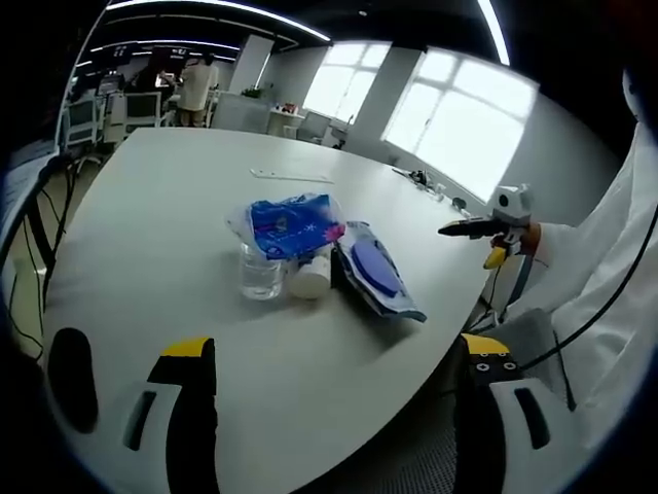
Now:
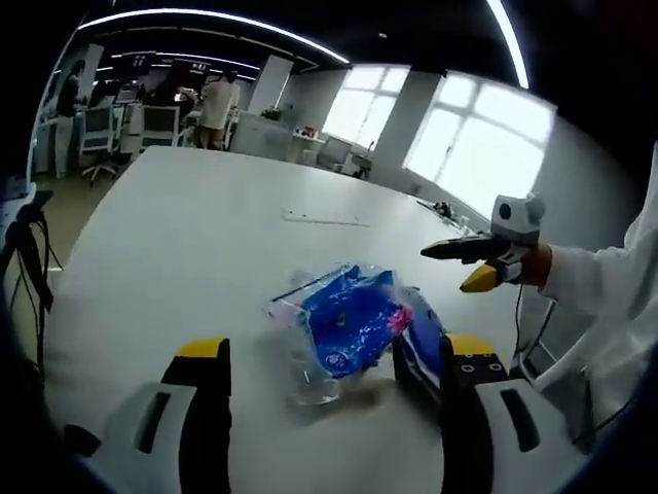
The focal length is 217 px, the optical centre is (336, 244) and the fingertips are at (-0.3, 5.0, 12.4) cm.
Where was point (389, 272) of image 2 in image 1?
[325, 196]
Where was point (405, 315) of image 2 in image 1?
[339, 229]
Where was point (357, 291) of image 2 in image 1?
[297, 207]
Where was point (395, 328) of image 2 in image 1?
[329, 238]
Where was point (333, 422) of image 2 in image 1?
[277, 317]
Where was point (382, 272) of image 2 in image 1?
[320, 196]
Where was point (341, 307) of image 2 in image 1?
[281, 213]
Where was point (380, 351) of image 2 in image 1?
[315, 253]
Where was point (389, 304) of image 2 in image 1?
[326, 220]
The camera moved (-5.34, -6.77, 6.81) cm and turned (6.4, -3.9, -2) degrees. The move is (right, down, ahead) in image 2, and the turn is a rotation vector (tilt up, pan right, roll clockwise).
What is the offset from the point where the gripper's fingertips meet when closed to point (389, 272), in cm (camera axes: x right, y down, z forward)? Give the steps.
In image 1: (325, 196)
Lens distortion: small
Without the rotation = (325, 196) rotated by (-6.4, 3.9, 2) degrees = (341, 221)
Disparity in y = 221 - 272 = -51 px
Pixels from centre = 221 - 244 = -23 px
Depth = (focal length · move down - pixels from centre · move ahead) / disparity = (217 · (-6.77) - (-23) · 6.81) / (-51) = (-1469.09 - (-156.63)) / (-51) = -1312.46 / (-51) = 25.7 cm
Right of the camera = (x - centre x) · depth / focal length = (389 - 336) · 25.7 / 217 = 6.3 cm
Down from the camera = (y - centre y) · depth / focal length = (272 - 244) · 25.7 / 217 = 3.3 cm
Offset = (right, down, depth) - fingertips = (6.3, 3.3, 25.7) - (-0.3, 5.0, 12.4) = (6.6, -1.7, 13.3) cm
Between the fingers? no
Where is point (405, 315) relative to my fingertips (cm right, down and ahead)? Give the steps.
In image 1: (339, 229)
Lens distortion: too large to triangulate
Estimated depth ≈ 22.8 cm
Right of the camera ≈ 7.9 cm
Down from the camera ≈ 8.0 cm
Offset = (right, down, depth) - fingertips = (7.9, 8.0, 22.8) - (-0.3, 5.0, 12.4) = (8.2, 3.0, 10.4) cm
Between the fingers? no
